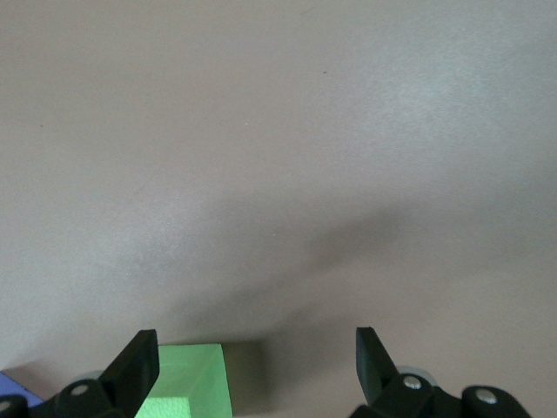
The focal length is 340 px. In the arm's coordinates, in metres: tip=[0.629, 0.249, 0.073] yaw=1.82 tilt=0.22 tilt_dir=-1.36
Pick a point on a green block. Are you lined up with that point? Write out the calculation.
Green block: pixel (190, 389)
Spot straight below the gripper: (287, 284)
Offset right in the picture ~ -0.053 m
Offset up in the picture ~ -0.055 m
Picture right, in the arm's axes = (cos(yaw), sin(yaw)) = (cos(1.82), sin(1.82)) = (-0.247, 0.969)
Picture up, in the arm's axes = (-sin(yaw), cos(yaw)) = (-0.969, -0.247)
Move = offset right * picture right + offset up * picture up = -0.053 * (-0.247, 0.969) + (-0.055) * (-0.969, -0.247) = (0.066, -0.038) m
New position = tip + move = (0.629, 0.249) + (0.066, -0.038) = (0.695, 0.211) m
Distance to move = sqrt(0.066**2 + (-0.038)**2) = 0.076 m
Lined up (within 0.02 m)? 0.076 >= 0.02, so no
